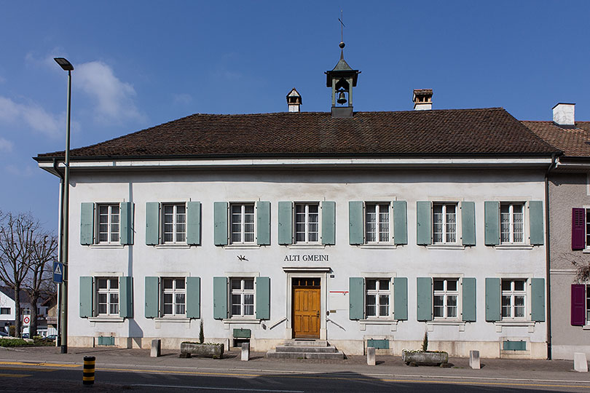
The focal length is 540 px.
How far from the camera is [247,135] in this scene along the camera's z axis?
848 inches

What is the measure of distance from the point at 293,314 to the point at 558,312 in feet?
29.9

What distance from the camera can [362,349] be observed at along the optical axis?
18.7 metres

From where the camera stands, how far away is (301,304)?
754 inches

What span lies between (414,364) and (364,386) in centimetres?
435

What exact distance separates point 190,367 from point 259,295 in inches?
173

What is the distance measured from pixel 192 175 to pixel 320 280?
5965 mm

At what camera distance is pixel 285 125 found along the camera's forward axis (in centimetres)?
2291

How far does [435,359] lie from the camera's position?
16453 millimetres

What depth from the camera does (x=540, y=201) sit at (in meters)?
18.9

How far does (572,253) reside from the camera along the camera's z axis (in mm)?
18938

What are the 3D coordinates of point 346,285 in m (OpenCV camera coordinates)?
(1.80, 3.12, 19.00)

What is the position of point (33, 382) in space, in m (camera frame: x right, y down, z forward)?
(-5.86, 4.16, 12.13)

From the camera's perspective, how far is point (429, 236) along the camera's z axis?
18953 mm

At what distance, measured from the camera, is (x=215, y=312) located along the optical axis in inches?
753

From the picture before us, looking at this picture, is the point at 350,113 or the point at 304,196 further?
the point at 350,113

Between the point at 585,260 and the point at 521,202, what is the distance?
294 centimetres

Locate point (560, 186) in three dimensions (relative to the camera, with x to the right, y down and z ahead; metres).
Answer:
(9.36, -0.35, 19.12)

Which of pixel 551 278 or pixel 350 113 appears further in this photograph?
pixel 350 113

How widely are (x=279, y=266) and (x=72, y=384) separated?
8.62 metres
